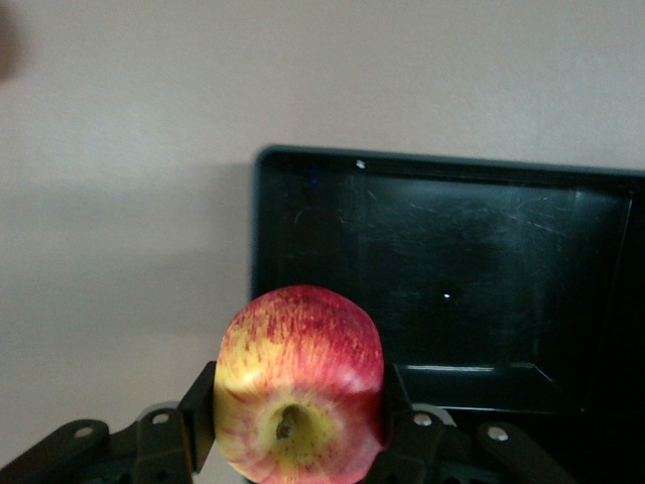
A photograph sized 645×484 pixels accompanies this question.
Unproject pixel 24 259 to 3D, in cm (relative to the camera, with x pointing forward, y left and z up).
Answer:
(34.6, 26.9, -1.2)

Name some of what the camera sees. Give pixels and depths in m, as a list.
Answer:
- apple (301,383): 0.127 m

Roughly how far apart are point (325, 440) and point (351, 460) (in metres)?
0.01

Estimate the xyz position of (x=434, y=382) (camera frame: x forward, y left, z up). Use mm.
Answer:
(368, -103, -129)

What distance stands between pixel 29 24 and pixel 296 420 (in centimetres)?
36.8

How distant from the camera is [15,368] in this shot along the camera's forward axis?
36.7cm

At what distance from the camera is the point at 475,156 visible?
32.9cm

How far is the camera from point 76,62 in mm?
313

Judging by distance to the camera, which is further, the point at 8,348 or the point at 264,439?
the point at 8,348

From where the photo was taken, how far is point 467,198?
33.3 centimetres

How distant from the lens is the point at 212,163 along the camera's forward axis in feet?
1.08

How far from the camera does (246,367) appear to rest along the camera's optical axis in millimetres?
129

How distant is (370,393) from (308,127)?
0.24m

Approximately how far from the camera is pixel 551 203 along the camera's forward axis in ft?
1.10

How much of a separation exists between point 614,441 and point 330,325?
13.87 inches

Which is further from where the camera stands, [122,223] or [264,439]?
[122,223]

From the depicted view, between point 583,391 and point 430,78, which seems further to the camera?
point 583,391

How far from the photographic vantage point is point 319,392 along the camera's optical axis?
12.8 cm
